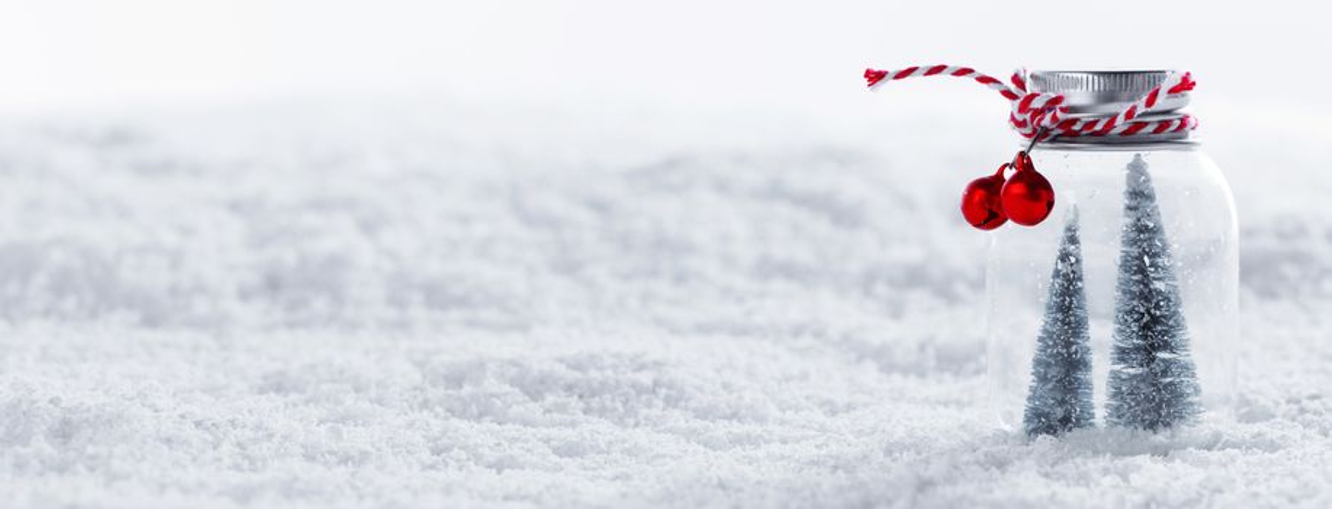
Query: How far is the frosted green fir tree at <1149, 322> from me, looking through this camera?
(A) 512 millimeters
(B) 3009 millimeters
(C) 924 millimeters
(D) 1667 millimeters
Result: (C) 924 millimeters
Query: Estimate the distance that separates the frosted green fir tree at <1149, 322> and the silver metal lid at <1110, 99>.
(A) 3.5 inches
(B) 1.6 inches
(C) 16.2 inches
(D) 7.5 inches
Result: (A) 3.5 inches
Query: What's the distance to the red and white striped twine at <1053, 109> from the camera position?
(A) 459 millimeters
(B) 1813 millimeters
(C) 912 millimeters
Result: (C) 912 millimeters
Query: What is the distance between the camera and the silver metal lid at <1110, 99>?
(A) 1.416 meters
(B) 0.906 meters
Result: (B) 0.906 meters
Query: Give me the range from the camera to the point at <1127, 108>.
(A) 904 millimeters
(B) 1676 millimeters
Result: (A) 904 millimeters
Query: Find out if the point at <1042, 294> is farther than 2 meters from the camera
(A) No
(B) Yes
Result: (A) No
